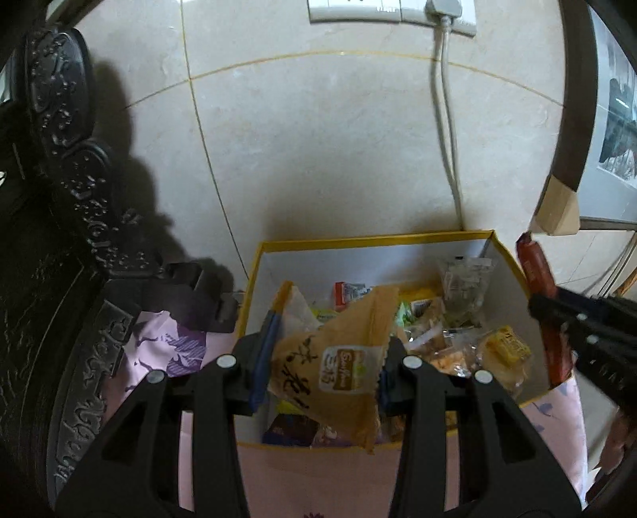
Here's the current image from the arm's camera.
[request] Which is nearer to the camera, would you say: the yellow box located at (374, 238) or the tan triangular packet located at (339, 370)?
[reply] The tan triangular packet
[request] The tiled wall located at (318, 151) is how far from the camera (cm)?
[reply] Roughly 24.4 cm
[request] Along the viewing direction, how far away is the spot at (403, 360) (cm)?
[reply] Roughly 7.9 cm
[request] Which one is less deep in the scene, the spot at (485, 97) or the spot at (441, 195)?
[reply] The spot at (485, 97)
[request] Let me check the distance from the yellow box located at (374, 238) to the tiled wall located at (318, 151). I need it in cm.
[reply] Roughly 12.2 cm
